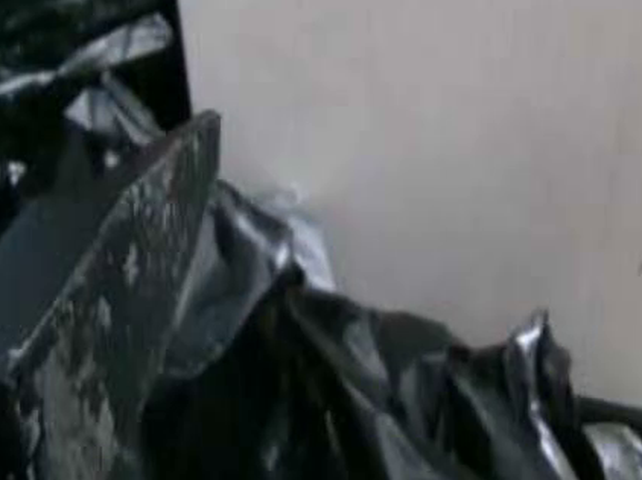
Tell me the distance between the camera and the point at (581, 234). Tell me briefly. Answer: It's 21.7 inches away.
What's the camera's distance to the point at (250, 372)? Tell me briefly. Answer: Approximately 18.3 inches.
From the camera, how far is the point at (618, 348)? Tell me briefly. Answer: Its depth is about 23.3 inches.
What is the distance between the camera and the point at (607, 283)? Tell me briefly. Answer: Its depth is about 22.2 inches.
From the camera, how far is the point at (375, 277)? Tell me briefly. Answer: It's 25.3 inches away.
